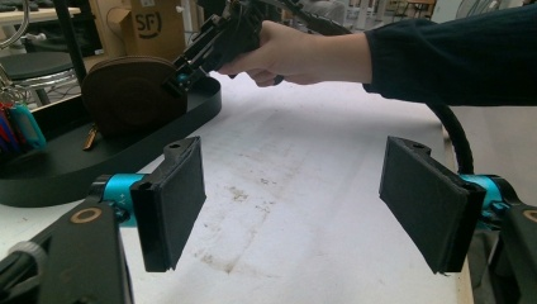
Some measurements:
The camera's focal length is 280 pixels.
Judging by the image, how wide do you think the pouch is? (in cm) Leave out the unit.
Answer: 8.6
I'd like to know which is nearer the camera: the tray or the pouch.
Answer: tray
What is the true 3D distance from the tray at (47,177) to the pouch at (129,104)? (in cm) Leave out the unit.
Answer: 12.3
